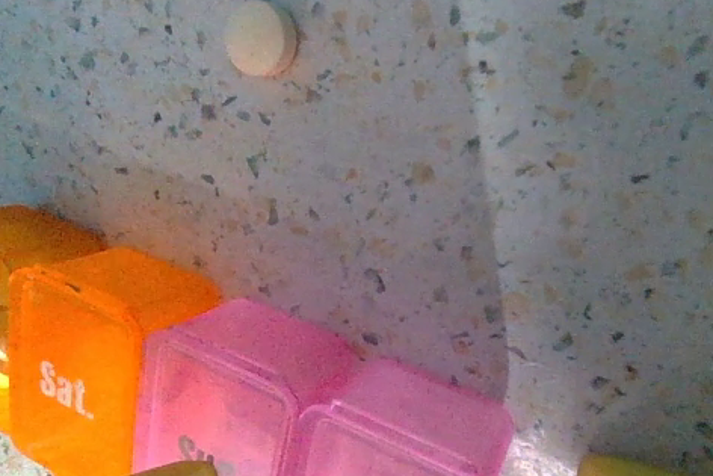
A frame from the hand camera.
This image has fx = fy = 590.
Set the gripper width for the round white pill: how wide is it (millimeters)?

12

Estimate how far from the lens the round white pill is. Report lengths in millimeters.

91

